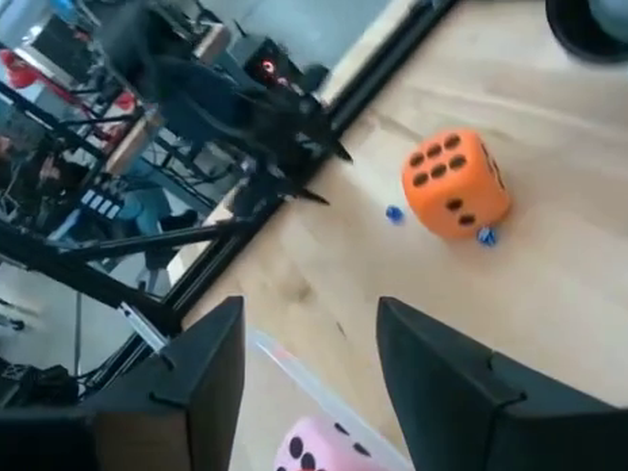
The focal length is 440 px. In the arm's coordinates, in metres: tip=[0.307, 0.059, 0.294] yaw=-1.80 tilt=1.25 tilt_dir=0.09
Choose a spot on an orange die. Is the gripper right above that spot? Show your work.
Orange die: pixel (456, 186)
Going straight down, the gripper lands: below the picture
Error right in the picture ≈ -0.003 m
Error up in the picture ≈ 0.259 m
Picture right, in the arm's axes = (cos(yaw), sin(yaw)) = (cos(-1.80), sin(-1.80)) = (-0.227, -0.974)
Picture up, in the arm's axes = (-sin(yaw), cos(yaw)) = (0.974, -0.227)
Move = error right × picture right + error up × picture up = -0.003 × (-0.227, -0.974) + 0.259 × (0.974, -0.227) = (0.253, -0.056) m
Target = tip + move = (0.307, 0.059) + (0.253, -0.056) = (0.560, 0.003) m
Length of the move = √(0.253² + (-0.056)²) = 0.259 m
Lined up (within 0.02 m)? 0.259 ≥ 0.02, so no
